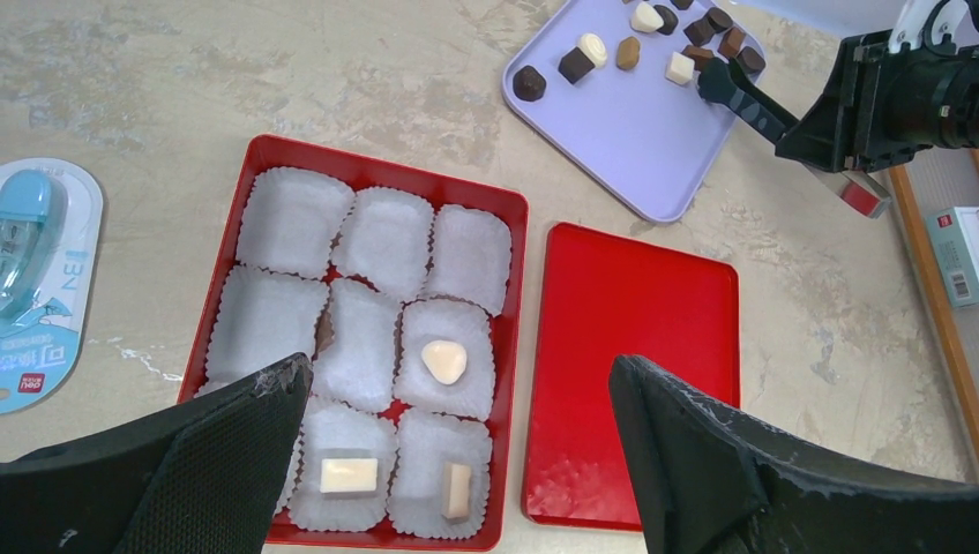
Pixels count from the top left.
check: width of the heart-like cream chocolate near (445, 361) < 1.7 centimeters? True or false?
false
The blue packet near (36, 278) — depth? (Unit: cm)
31.1 centimeters
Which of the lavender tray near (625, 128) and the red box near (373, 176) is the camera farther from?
the lavender tray
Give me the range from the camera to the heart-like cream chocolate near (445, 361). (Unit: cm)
36.5 centimeters
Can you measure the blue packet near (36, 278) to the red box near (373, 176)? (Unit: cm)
22.2 centimeters
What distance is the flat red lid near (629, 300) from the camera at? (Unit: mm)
449 millimeters
